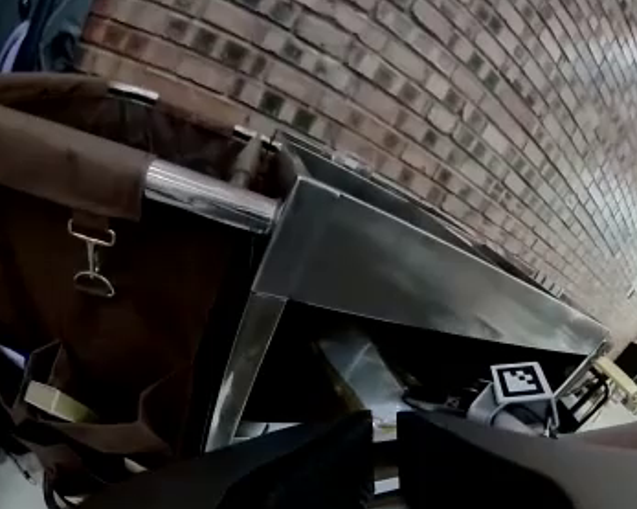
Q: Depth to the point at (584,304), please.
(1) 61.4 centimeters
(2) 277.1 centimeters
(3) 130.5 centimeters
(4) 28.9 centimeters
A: (3)
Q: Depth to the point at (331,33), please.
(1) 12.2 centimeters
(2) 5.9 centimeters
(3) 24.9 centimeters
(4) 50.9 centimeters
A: (4)
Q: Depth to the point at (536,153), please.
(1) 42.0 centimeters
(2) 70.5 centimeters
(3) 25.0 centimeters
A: (2)
